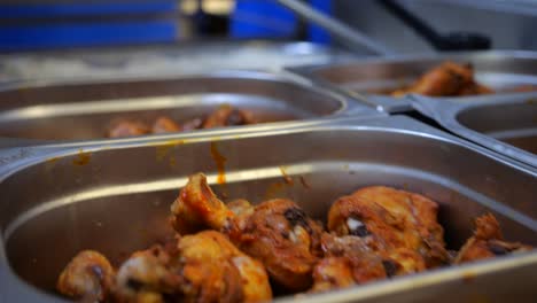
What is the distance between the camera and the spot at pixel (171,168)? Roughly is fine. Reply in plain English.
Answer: The camera sees the spot at pixel (171,168) at a depth of 615 millimetres.
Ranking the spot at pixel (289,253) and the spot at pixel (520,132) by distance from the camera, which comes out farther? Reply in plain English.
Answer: From the camera's viewpoint, the farther of the spot at pixel (289,253) and the spot at pixel (520,132) is the spot at pixel (520,132).
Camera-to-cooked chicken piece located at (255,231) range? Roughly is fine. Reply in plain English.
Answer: The estimated depth of the cooked chicken piece located at (255,231) from the camera is 533 millimetres.
